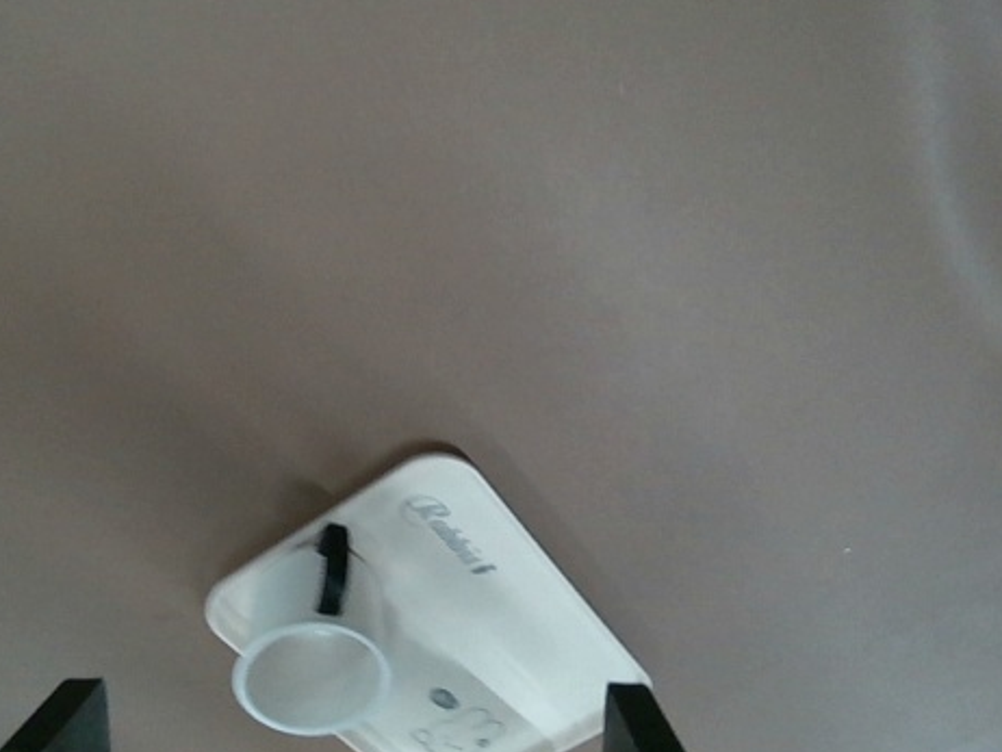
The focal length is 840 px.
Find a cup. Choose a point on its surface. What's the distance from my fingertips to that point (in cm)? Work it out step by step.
Where the fingertips would meet: pixel (355, 727), depth ~ 16.4 cm
Cup: pixel (311, 672), depth ~ 56.2 cm
Ahead = object depth - fingertip depth = 56.2 - 16.4 = 39.8 cm
Right of the fingertips ~ -5.5 cm
Down from the fingertips ~ 11.4 cm
Straight-line distance = sqrt(ahead**2 + right**2 + down**2) = sqrt(39.8**2 + (-5.5)**2 + 11.4**2) = 41.8 cm
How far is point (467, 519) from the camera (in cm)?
57.4
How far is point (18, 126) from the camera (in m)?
0.43
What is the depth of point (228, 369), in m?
0.51
